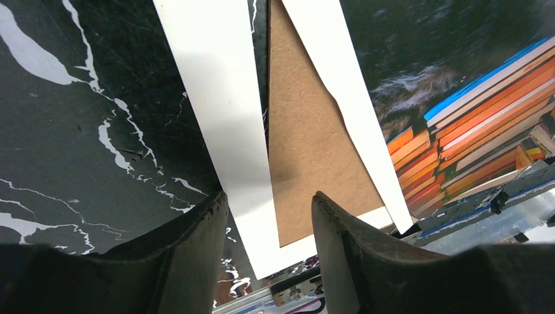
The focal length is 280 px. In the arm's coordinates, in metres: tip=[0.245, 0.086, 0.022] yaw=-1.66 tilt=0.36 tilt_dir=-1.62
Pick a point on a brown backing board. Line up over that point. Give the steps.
Brown backing board: at (315, 159)
Where the gripper would land: (264, 184)
Error right in the picture ≈ 0.029 m
Error up in the picture ≈ 0.009 m
Picture right, in the arm's axes = (cos(yaw), sin(yaw)) = (cos(-1.66), sin(-1.66)) = (-0.089, -0.996)
Picture up, in the arm's axes = (-sin(yaw), cos(yaw)) = (0.996, -0.089)
Move = error right · picture right + error up · picture up = 0.029 · (-0.089, -0.996) + 0.009 · (0.996, -0.089) = (0.006, -0.030) m
New position = tip + move = (0.245, 0.086) + (0.006, -0.030) = (0.251, 0.056) m
Distance to move = √(0.006² + (-0.030)²) = 0.031 m
Lined up to begin with (within 0.02 m)? 0.031 ≥ 0.02, so no
